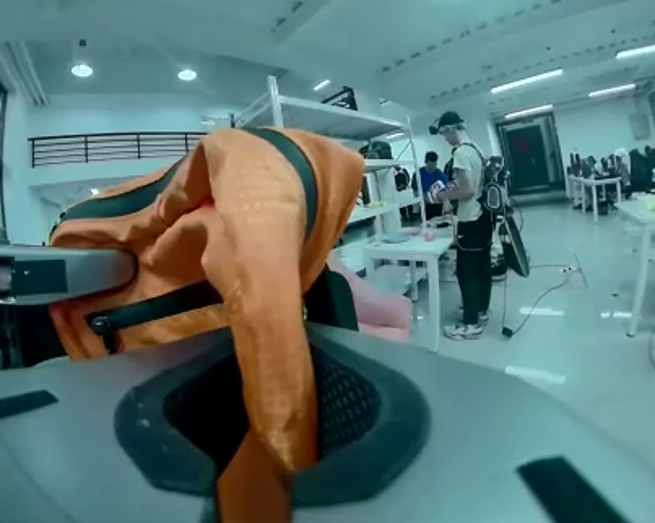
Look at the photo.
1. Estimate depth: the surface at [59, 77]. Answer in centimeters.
272.5 cm
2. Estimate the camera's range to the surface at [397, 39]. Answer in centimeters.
223.2 cm
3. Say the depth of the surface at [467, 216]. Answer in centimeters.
175.6 cm
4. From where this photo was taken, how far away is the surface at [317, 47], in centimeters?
214.5 cm
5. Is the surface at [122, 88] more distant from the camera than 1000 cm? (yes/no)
no
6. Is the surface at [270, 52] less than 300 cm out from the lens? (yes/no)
yes
